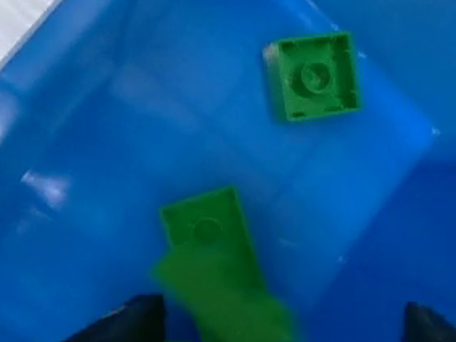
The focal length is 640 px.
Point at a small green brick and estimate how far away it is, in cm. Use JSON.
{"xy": [313, 71], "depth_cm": 26.2}
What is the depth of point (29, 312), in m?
0.246
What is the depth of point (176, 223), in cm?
25.4
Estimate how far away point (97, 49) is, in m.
0.173
